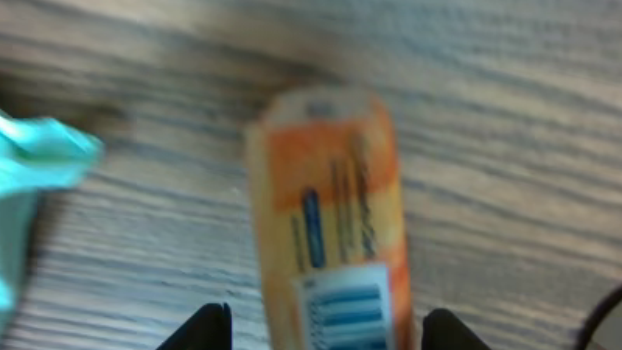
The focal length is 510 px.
From the lens, the spot at pixel [246, 347] is about 0.149 m away.
From the lens, the spot at pixel [352, 170] is about 0.083 m away.
From the lens, the spot at pixel [551, 154] is about 0.137 m away.
From the lens, the spot at pixel [104, 294] is about 0.144 m away.
From the lens, the spot at pixel [509, 10] is about 0.127 m away.
From the lens, the spot at pixel [131, 277] is about 0.143 m away.
